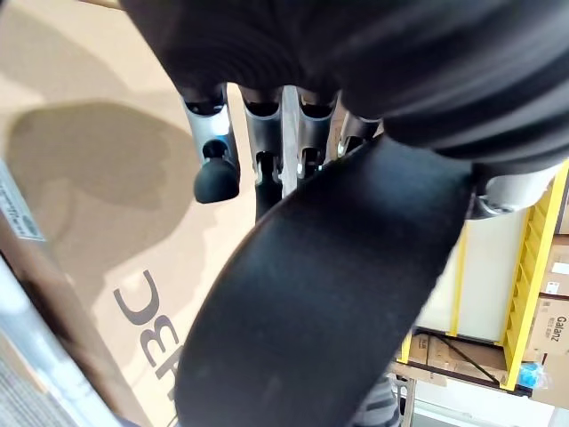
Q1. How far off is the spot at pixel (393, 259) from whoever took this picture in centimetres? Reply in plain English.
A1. Looks like 7.1 cm.

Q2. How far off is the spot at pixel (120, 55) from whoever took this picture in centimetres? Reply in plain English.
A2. Looks like 23.0 cm.

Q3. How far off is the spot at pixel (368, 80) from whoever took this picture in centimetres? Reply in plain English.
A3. Looks like 6.2 cm.

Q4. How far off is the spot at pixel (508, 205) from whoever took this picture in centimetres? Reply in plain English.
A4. Looks like 8.7 cm.

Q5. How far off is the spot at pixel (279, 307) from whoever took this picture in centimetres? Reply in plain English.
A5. Looks like 6.7 cm.

